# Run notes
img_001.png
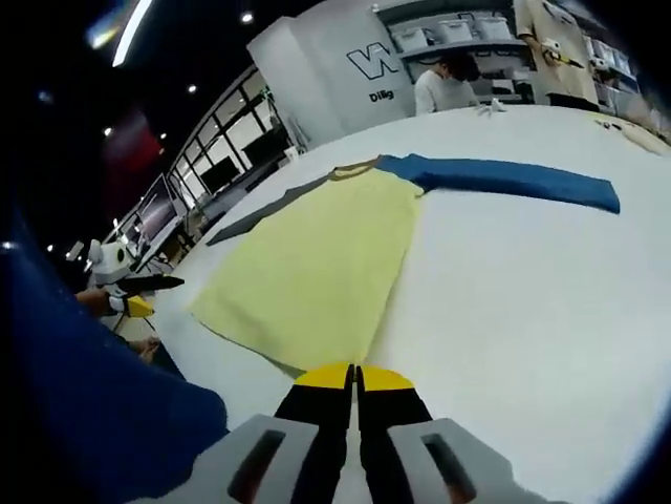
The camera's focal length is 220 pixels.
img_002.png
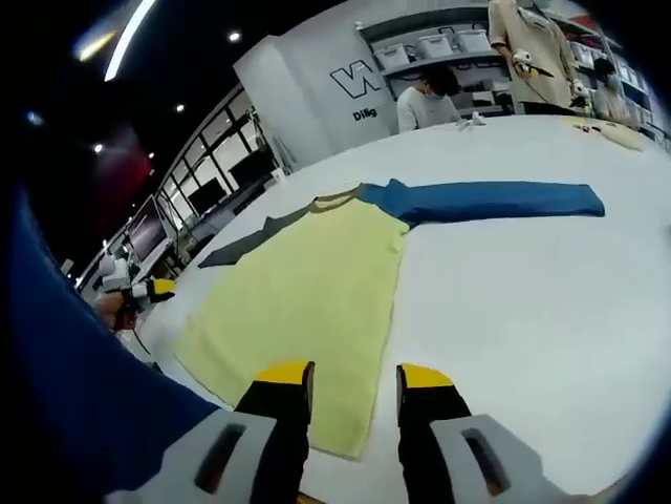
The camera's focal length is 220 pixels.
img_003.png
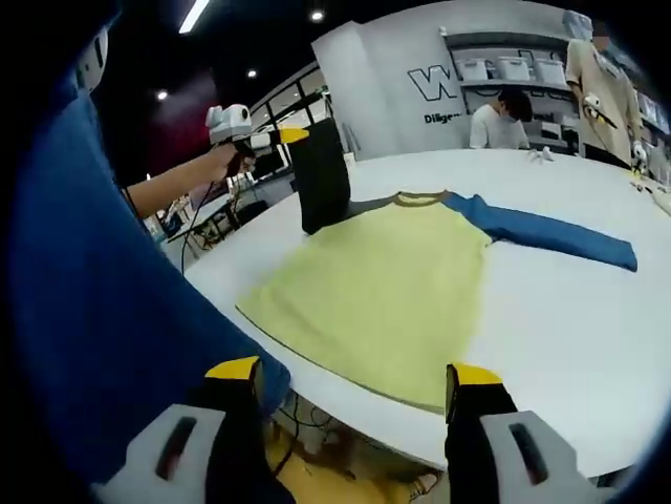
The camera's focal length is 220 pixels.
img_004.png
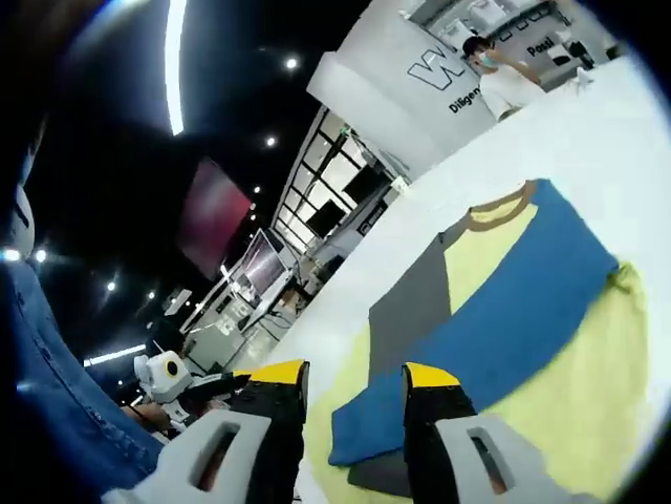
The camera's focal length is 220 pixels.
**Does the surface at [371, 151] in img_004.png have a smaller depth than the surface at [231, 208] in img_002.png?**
nope

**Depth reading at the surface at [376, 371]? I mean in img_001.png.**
~9.6cm

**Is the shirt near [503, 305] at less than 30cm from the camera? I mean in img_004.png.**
yep

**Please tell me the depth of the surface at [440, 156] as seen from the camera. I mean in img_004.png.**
~228.9cm

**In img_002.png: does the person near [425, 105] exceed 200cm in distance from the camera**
nope

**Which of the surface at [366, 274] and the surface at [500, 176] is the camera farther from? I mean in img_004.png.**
the surface at [366, 274]

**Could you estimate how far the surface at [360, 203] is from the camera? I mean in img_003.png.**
~58.9cm

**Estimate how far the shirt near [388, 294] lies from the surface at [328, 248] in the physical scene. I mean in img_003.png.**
~18.8cm

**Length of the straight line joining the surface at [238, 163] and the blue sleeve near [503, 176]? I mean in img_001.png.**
~495.1cm

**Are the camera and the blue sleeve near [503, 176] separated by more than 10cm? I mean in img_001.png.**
yep

